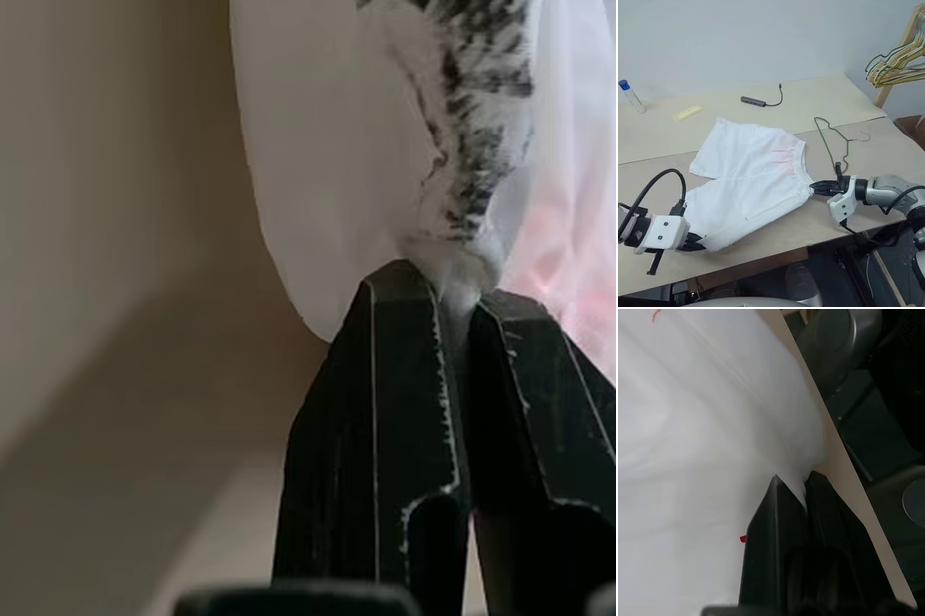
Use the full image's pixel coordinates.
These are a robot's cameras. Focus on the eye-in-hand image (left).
Q1. What's the depth of the cloth near column 452, row 29 in this frame in centimetres? No need to be exact. Tell me briefly.
A1. Close to 6 centimetres.

Q2. how about the point at column 63, row 213, is it farther than 4 centimetres from the camera
A2. Yep.

Q3. Tell me the distance from the camera to the point at column 27, row 370. (in centimetres) No need to be exact. Answer in a sentence.
A3. The camera is 9 centimetres from the point at column 27, row 370.

